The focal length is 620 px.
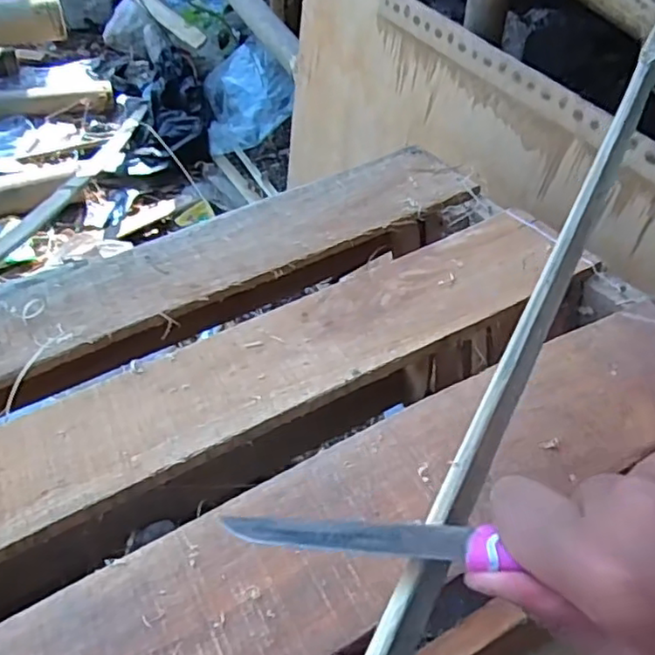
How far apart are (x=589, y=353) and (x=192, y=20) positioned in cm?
115.4

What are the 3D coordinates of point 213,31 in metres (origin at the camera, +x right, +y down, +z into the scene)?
(-0.239, -0.621, 1.302)

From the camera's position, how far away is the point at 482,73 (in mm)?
586

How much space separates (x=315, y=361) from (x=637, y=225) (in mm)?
298

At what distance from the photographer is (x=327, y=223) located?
47.8 centimetres

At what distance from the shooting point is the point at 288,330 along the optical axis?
39.5 cm

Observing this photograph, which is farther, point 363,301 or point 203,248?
point 203,248

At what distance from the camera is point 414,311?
39.7cm

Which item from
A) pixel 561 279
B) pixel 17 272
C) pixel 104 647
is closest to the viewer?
pixel 104 647

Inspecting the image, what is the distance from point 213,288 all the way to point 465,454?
0.793 ft

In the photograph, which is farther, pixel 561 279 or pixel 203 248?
pixel 203 248

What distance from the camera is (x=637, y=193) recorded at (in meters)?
0.48

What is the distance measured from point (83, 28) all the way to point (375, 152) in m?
1.04

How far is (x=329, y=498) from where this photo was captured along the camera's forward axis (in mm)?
299

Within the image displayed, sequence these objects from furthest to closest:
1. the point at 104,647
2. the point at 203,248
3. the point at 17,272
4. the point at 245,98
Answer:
the point at 245,98, the point at 17,272, the point at 203,248, the point at 104,647

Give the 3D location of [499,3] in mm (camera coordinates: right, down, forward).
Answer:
(183, -345, 661)

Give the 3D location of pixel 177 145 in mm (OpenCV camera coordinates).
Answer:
(-258, -313, 1069)

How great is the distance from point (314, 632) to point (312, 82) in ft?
2.50

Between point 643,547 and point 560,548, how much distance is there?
0.90 inches

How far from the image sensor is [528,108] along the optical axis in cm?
55.2

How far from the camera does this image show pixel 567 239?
0.31 meters

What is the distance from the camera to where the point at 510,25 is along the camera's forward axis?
1.17 meters

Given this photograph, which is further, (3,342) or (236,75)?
(236,75)
